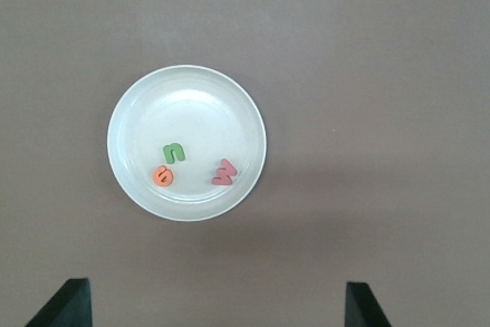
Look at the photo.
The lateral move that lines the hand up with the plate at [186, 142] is 0.068m to the left.
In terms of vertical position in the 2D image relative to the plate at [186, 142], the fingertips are further down.
